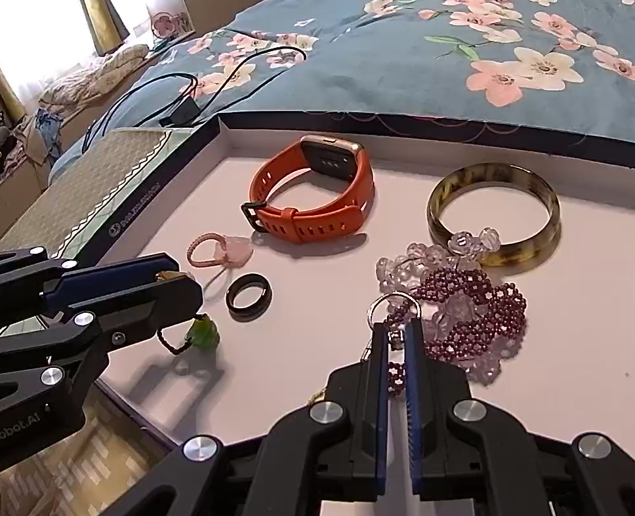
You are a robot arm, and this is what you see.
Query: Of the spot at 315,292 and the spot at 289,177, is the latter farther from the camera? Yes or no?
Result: yes
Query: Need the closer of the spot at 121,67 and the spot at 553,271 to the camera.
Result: the spot at 553,271
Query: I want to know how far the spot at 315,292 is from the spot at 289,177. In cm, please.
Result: 9.4 cm
